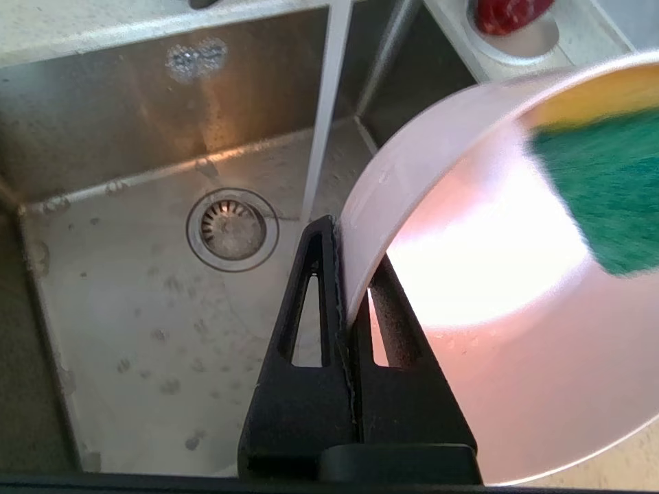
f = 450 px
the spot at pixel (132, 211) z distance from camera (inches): 21
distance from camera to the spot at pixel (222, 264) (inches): 22
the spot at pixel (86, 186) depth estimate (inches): 21
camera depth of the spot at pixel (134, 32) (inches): 15
